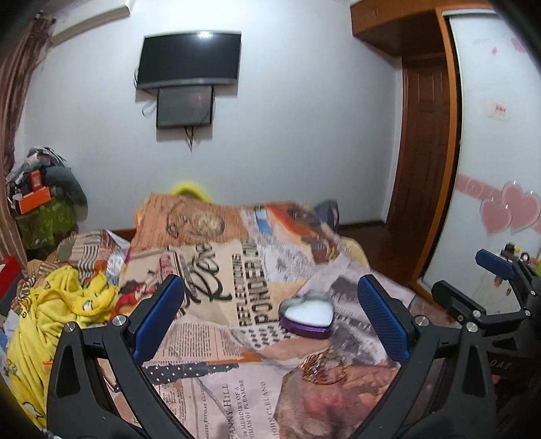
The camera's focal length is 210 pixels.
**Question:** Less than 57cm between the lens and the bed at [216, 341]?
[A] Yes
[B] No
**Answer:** [A] Yes

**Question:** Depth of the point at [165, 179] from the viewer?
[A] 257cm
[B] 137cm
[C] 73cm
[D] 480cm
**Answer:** [B] 137cm

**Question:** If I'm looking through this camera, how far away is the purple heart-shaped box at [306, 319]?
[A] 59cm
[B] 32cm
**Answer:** [B] 32cm

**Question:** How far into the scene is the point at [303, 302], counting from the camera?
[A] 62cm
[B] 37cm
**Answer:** [B] 37cm

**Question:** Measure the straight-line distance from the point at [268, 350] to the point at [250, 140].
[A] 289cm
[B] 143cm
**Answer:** [B] 143cm

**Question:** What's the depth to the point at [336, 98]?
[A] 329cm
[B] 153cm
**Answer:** [B] 153cm

